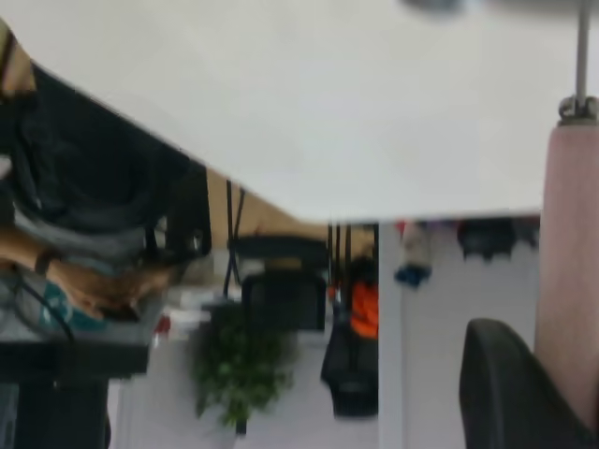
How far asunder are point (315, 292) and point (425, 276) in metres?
1.080

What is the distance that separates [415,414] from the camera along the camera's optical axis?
1482 millimetres

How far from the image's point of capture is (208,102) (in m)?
0.379

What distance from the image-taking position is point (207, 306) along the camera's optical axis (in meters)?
3.063

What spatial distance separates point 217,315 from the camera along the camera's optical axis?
3101mm

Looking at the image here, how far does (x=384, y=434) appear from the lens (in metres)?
1.506

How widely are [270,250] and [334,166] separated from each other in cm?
188.9

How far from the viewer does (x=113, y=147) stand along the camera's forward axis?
1.073 metres

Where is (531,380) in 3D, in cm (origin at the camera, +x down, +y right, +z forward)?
(2.4, 3.7, 9.5)

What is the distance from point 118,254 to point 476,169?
1.142 meters

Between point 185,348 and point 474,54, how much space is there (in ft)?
9.550

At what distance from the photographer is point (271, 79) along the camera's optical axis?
34.5 centimetres

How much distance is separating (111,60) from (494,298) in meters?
1.273

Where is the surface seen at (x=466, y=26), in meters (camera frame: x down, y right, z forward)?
(-0.101, 0.079, 0.285)

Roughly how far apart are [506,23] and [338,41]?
8.4 cm

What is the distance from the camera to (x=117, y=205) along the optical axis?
109.0 centimetres

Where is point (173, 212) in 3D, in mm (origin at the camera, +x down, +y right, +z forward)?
(-50, -353, 1530)

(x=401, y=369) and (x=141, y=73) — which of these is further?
(x=401, y=369)

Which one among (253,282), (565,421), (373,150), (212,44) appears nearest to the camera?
(565,421)

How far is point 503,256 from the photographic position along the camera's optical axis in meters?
1.430

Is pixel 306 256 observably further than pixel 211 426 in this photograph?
No

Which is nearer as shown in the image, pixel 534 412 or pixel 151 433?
pixel 534 412

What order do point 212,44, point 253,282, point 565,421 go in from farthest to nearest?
1. point 253,282
2. point 212,44
3. point 565,421
